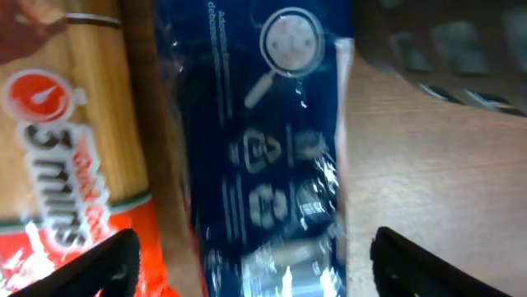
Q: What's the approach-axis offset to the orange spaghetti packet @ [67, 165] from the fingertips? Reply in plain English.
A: 20 mm or so.
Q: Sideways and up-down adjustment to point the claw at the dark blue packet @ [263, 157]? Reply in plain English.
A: Approximately 1 mm to the right and 37 mm up.
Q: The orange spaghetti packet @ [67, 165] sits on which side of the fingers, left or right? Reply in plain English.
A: Going by the photo, left.
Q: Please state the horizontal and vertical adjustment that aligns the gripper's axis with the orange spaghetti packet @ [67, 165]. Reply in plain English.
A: The sideways and vertical offset from the gripper's axis to the orange spaghetti packet @ [67, 165] is 77 mm to the left and 20 mm up.
